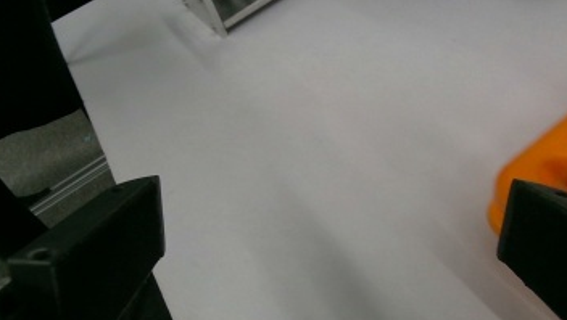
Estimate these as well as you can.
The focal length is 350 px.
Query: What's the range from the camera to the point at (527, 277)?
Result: 8.1 centimeters.
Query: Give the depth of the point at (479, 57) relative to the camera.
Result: 23.3 centimeters.
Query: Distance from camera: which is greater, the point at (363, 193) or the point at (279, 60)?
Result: The point at (279, 60).
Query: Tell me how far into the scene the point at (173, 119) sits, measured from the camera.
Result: 28.6 centimeters.
